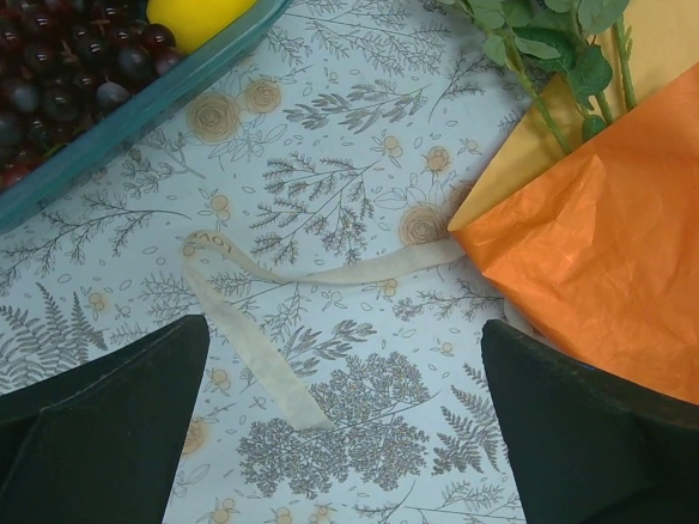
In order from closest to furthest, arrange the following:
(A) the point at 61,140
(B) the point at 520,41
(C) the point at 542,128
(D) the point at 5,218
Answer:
(D) the point at 5,218
(A) the point at 61,140
(B) the point at 520,41
(C) the point at 542,128

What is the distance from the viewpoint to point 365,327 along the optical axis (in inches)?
14.12

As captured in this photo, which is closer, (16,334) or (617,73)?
(16,334)

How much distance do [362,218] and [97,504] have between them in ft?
0.960

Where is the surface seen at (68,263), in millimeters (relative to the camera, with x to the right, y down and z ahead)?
(-210, 1, 347)

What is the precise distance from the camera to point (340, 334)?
35.7cm

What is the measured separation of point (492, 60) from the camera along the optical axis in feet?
1.100

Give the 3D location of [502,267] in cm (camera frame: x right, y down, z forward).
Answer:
(10.2, 0.4, 31.4)

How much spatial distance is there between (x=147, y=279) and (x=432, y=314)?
21.7 centimetres

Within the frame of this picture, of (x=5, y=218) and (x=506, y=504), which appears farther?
(x=506, y=504)

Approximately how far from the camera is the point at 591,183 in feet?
1.051

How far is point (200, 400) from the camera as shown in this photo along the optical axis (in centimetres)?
35.0

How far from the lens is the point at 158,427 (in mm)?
112

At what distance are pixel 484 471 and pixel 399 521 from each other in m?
0.076

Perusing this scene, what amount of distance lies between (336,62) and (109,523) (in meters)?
0.344

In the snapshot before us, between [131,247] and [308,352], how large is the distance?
0.155m

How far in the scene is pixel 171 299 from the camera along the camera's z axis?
1.150 feet

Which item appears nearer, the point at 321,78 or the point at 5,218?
the point at 5,218

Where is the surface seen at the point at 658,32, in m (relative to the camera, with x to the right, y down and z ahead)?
(0.248, -0.184, 0.377)

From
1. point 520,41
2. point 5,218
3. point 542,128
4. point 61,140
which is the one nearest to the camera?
point 5,218

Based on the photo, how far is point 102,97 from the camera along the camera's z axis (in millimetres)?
281

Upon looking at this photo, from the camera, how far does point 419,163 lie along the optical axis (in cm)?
36.5

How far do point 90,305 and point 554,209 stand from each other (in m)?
0.341
